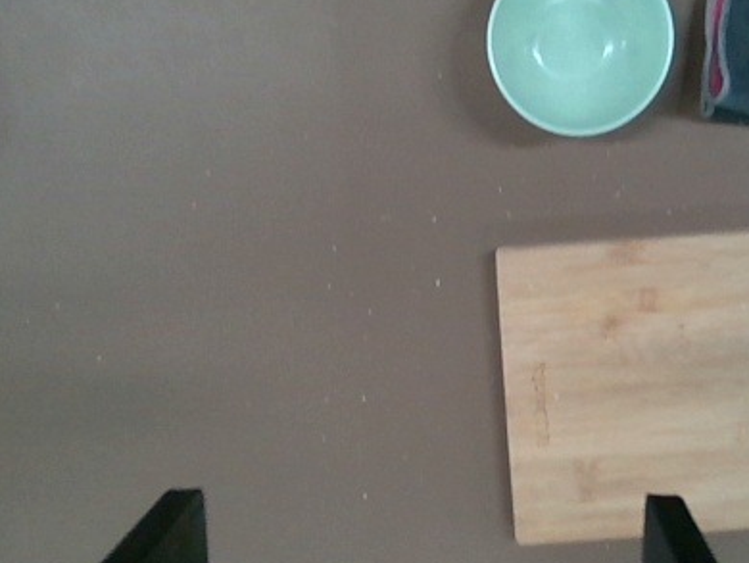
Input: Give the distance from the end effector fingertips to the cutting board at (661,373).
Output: 42.3 cm
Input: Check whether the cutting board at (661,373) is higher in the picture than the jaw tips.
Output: yes
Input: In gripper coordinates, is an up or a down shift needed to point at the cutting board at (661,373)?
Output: down
